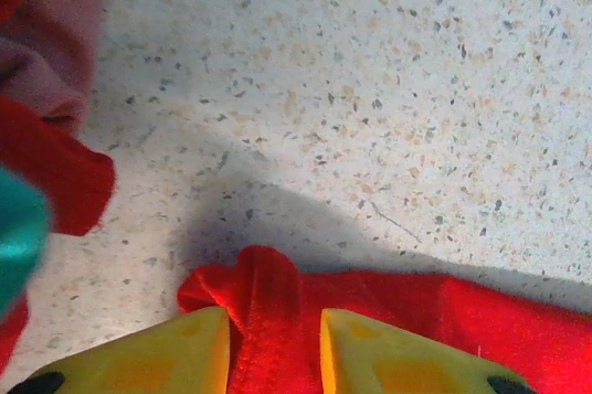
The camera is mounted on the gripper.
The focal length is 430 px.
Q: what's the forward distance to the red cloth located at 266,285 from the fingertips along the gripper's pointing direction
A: The red cloth located at 266,285 is 1 in ahead.
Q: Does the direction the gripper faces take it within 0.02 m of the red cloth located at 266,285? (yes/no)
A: yes
